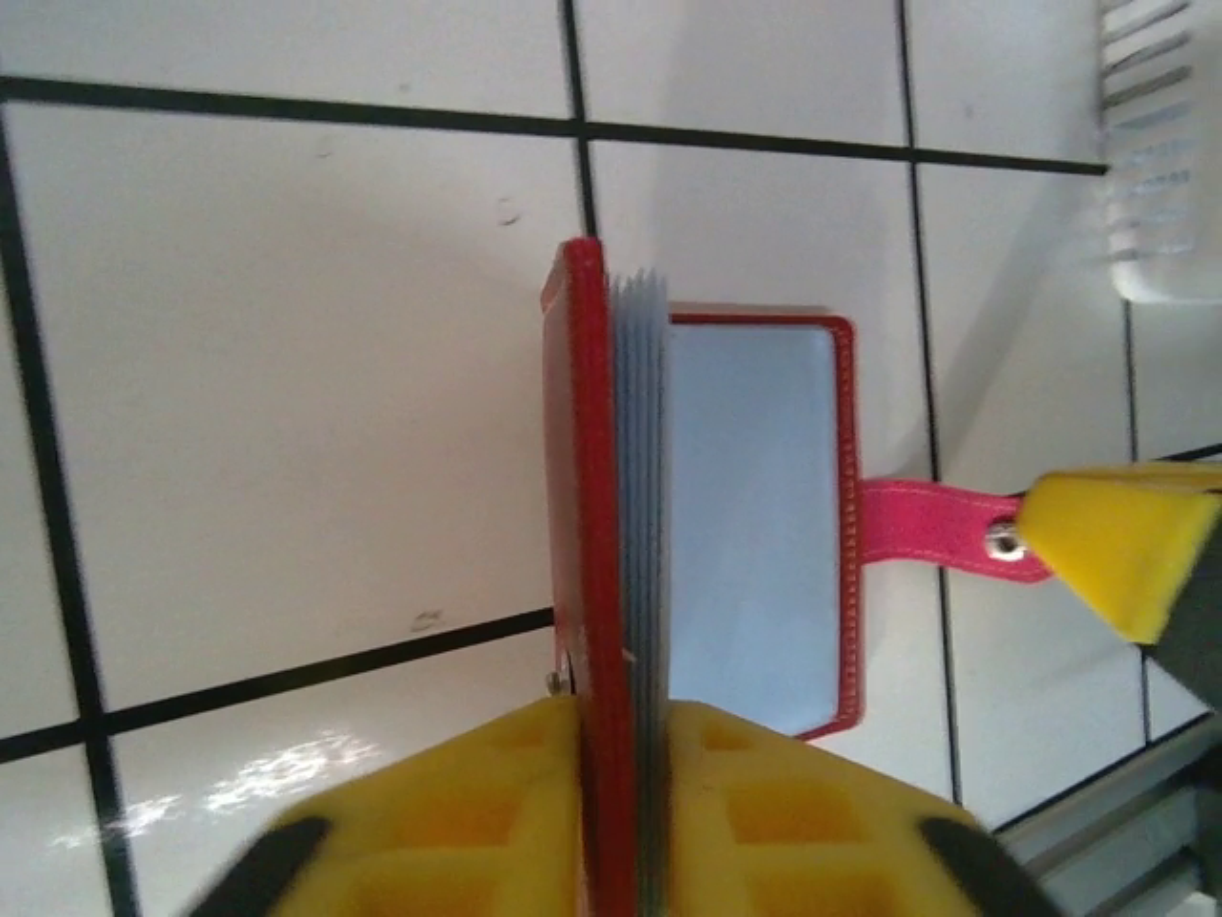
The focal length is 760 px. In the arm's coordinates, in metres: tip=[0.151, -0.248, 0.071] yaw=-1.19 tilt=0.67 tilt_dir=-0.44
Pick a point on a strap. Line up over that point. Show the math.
Strap: pixel (919, 520)
Going straight down, the gripper lands at: (457, 631)
Offset right in the picture ≈ 0.119 m
Offset up in the picture ≈ 0.017 m
Picture right, in the arm's axes = (cos(yaw), sin(yaw)) = (cos(-1.19), sin(-1.19)) = (0.372, -0.928)
Picture up, in the arm's axes = (-sin(yaw), cos(yaw)) = (0.928, 0.372)
Move = offset right × picture right + offset up × picture up = 0.119 × (0.372, -0.928) + 0.017 × (0.928, 0.372) = (0.060, -0.104) m
Goal = tip + move = (0.151, -0.248) + (0.060, -0.104) = (0.211, -0.352) m
Length of the move = √(0.060² + (-0.104)²) = 0.120 m
Already lined up (within 0.02 m)? 0.120 ≥ 0.02, so no
